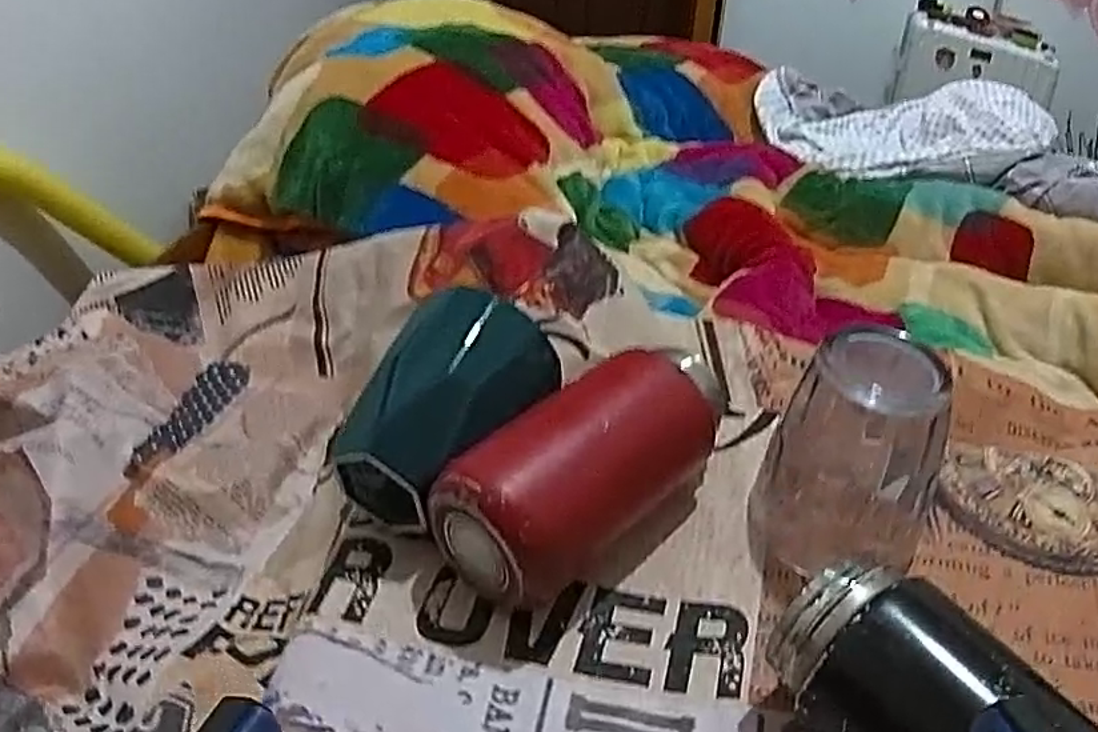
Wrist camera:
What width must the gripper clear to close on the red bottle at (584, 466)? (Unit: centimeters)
5.6 cm
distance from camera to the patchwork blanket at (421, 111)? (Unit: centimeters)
66.9 cm
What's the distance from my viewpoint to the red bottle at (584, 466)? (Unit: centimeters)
28.5 cm
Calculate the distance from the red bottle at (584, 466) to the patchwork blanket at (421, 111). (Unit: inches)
20.8 in
